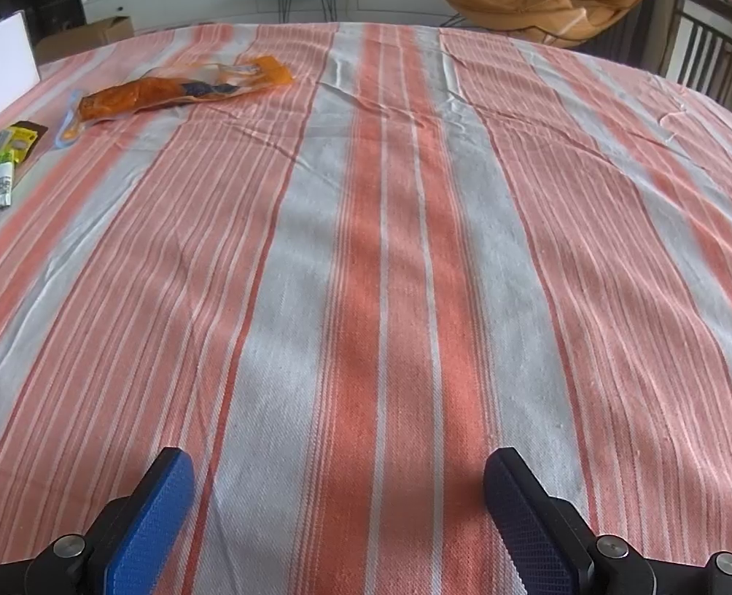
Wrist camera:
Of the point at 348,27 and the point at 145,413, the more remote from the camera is the point at 348,27.
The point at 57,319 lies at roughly 15 centimeters from the camera.
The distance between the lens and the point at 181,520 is 10 centimeters.
